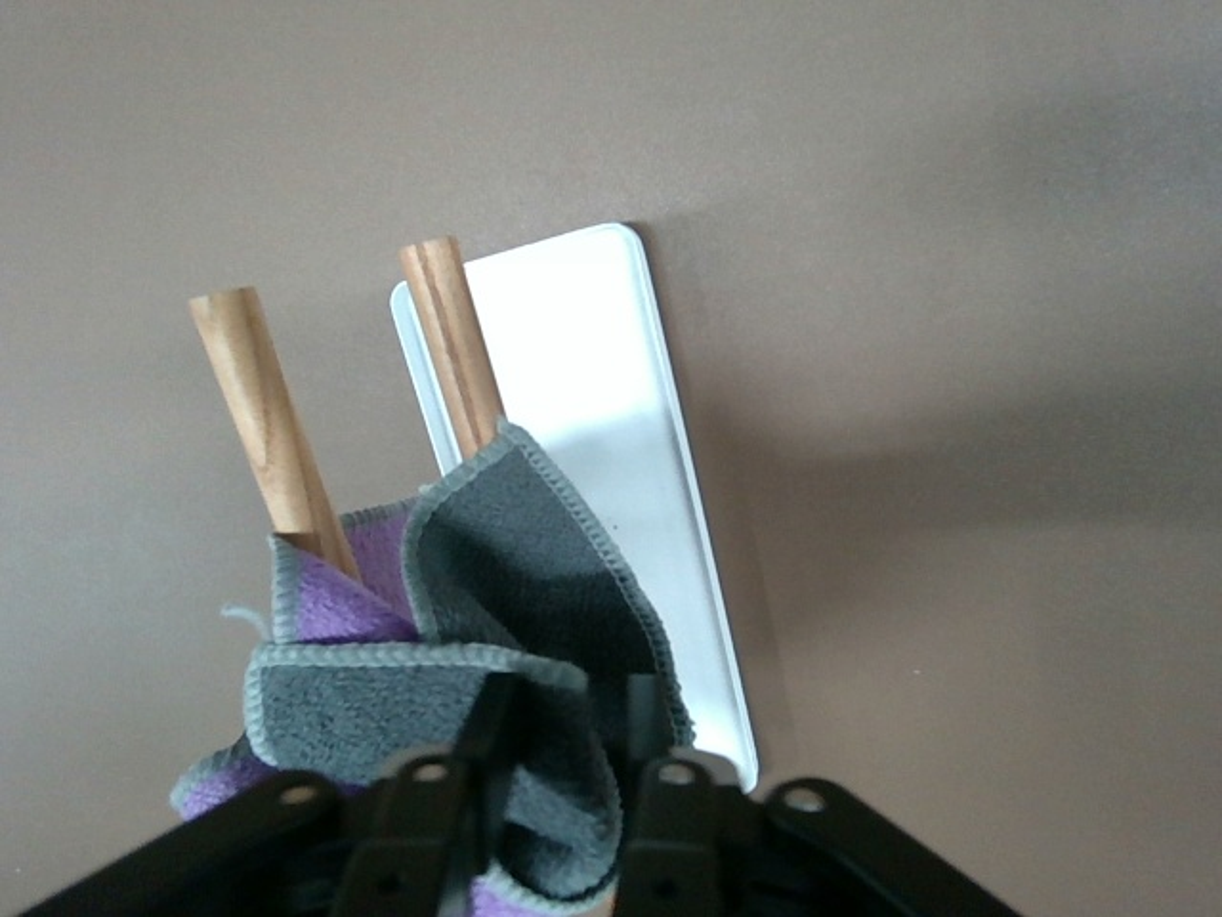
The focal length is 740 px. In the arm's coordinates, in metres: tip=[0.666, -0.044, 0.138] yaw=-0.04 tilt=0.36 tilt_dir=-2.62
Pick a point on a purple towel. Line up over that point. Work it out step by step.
Purple towel: at (518, 575)
Going straight down, the gripper lands at: (570, 746)
Error right in the image ~ -0.020 m
Error up in the image ~ 0.030 m
Image right, in the arm's axes = (cos(yaw), sin(yaw)) = (cos(-0.04), sin(-0.04)) = (0.999, -0.040)
Image up, in the arm's axes = (-sin(yaw), cos(yaw)) = (0.040, 0.999)
Move = error right * image right + error up * image up = -0.020 * (0.999, -0.040) + 0.030 * (0.040, 0.999) = (-0.019, 0.031) m
Goal = tip + move = (0.666, -0.044) + (-0.019, 0.031) = (0.647, -0.013) m
Length of the move = sqrt((-0.019)**2 + 0.031**2) = 0.036 m
Lined up to begin with (within 0.02 m)? 0.036 >= 0.02, so no
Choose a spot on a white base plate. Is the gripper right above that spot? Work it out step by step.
White base plate: at (594, 383)
Going straight down, the gripper lands at: (570, 746)
Error right in the image ~ -0.039 m (measured parallel to the ground, though from here the point appears right of the landing spot)
Error up in the image ~ 0.058 m
Image right, in the arm's axes = (cos(yaw), sin(yaw)) = (cos(-0.04), sin(-0.04)) = (0.999, -0.040)
Image up, in the arm's axes = (-sin(yaw), cos(yaw)) = (0.040, 0.999)
Move = error right * image right + error up * image up = -0.039 * (0.999, -0.040) + 0.058 * (0.040, 0.999) = (-0.037, 0.060) m
Goal = tip + move = (0.666, -0.044) + (-0.037, 0.060) = (0.629, 0.016) m
Length of the move = sqrt((-0.037)**2 + 0.060**2) = 0.070 m
Lined up (within 0.02 m)? 0.070 >= 0.02, so no
